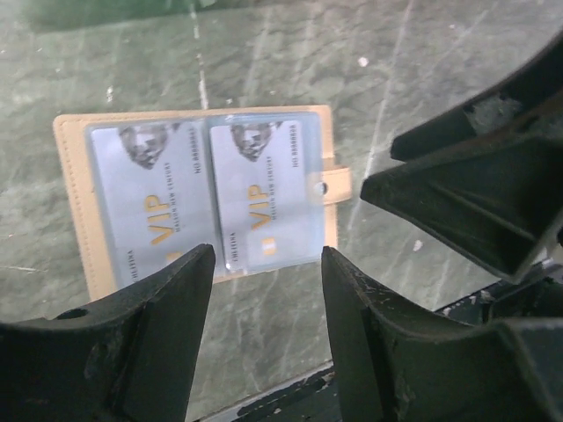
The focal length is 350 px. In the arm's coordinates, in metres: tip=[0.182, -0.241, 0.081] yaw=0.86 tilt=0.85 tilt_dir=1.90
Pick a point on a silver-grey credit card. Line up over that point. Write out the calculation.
Silver-grey credit card: at (153, 184)
Spot straight below the gripper: (224, 227)
Error right in the image ~ -0.040 m
Error up in the image ~ 0.028 m
Image right, in the arm's axes = (cos(yaw), sin(yaw)) = (cos(0.86), sin(0.86)) = (0.652, 0.758)
Image up, in the arm's axes = (-sin(yaw), cos(yaw)) = (-0.758, 0.652)
Move = error right * image right + error up * image up = -0.040 * (0.652, 0.758) + 0.028 * (-0.758, 0.652) = (-0.047, -0.012) m
Goal = tip + move = (0.182, -0.241) + (-0.047, -0.012) = (0.135, -0.253) m
Length of the move = sqrt((-0.047)**2 + (-0.012)**2) = 0.049 m
Lined up to begin with (within 0.02 m)? 0.049 >= 0.02, so no
